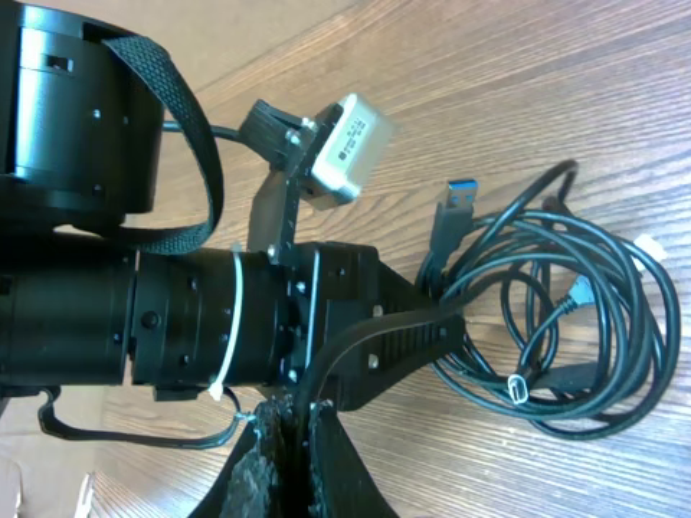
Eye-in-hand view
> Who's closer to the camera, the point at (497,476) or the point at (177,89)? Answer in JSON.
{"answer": "point at (177,89)"}
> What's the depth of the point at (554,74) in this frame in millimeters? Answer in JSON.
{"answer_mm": 392}
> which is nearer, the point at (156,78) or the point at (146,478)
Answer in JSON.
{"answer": "point at (156,78)"}
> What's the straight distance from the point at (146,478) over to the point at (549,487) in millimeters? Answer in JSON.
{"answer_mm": 567}
